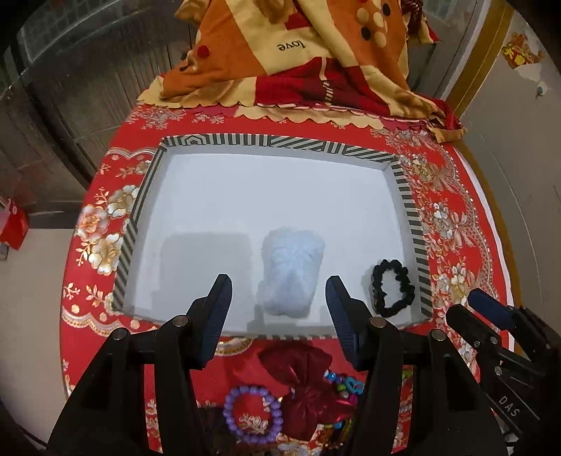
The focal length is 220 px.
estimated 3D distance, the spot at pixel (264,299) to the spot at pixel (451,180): 0.410m
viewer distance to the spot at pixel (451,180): 0.317m
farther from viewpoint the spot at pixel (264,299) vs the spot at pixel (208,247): The spot at pixel (208,247)
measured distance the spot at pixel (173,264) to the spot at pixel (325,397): 0.204m
